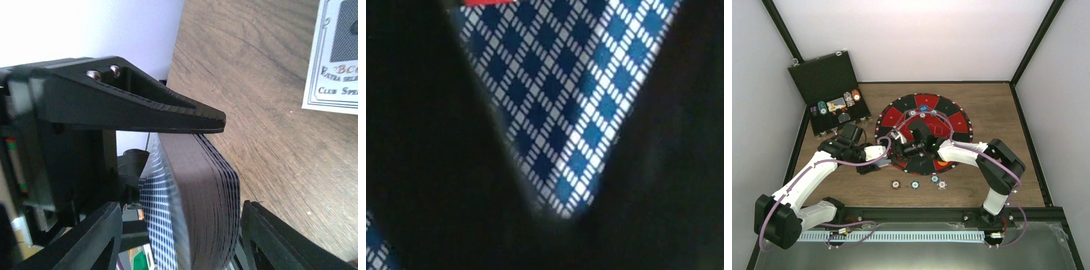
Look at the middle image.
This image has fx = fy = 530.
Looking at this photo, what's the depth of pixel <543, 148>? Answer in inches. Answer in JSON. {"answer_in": 2.4}
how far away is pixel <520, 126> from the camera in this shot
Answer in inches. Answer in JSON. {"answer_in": 2.5}
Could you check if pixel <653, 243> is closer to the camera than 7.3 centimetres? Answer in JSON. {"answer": true}
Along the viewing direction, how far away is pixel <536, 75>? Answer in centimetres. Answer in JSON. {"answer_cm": 6.2}
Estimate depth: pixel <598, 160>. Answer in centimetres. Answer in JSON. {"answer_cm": 6.2}
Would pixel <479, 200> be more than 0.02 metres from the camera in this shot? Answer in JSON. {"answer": true}
